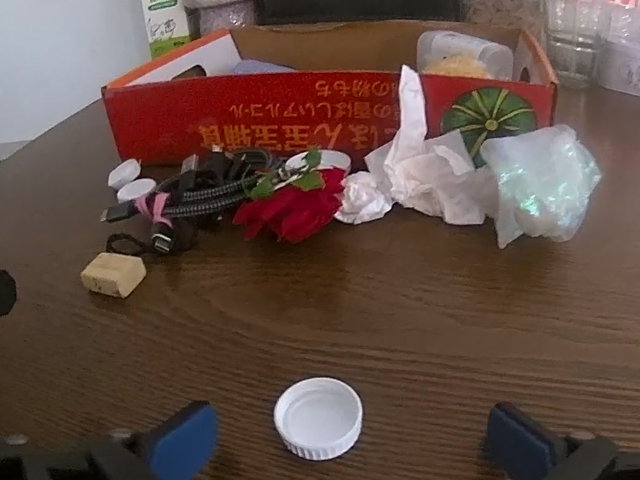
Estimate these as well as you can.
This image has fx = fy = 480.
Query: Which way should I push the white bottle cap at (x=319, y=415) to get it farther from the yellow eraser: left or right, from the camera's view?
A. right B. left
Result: A.
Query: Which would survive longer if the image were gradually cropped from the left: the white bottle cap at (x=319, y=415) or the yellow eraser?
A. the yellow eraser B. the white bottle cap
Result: B.
